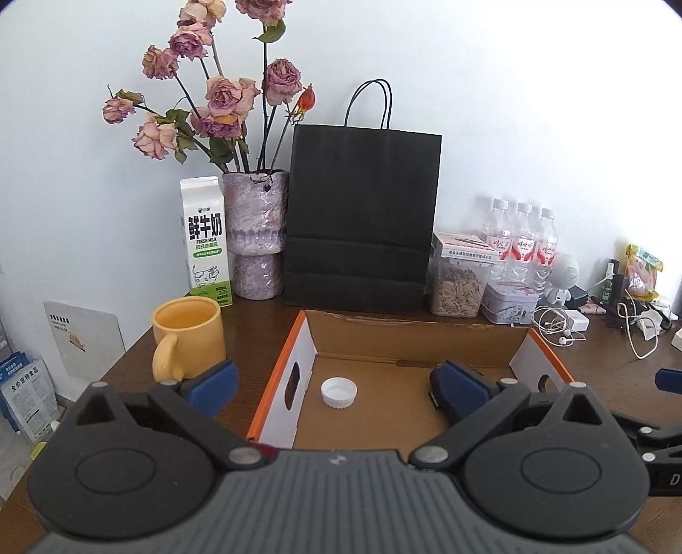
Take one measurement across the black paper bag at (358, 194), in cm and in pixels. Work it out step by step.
Physical size ≈ 24.7 cm
Edge pixels: (290, 188), (435, 201)
Size in pixels = √((435 − 290)² + (201 − 188)²) = 146 px
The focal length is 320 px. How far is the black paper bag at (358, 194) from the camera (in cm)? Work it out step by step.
Depth = focal length × physical size / size in pixels = 320 × 24.7 / 146 = 54.1 cm
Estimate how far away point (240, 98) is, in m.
0.384
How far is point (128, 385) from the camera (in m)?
0.334
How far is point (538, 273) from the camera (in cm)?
60.6
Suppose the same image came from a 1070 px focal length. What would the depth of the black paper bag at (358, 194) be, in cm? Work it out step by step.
Depth = focal length × physical size / size in pixels = 1070 × 24.7 / 146 = 181.0 cm
